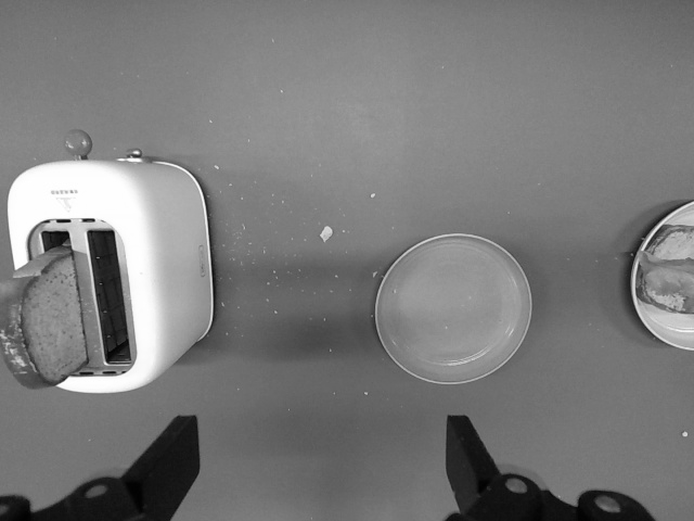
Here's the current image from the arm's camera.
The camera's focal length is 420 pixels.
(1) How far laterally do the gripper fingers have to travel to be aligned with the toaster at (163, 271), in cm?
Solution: 17 cm to the left
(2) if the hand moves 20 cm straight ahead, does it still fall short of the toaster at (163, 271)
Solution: yes
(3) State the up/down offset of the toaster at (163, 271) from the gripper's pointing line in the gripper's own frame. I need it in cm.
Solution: 4 cm up
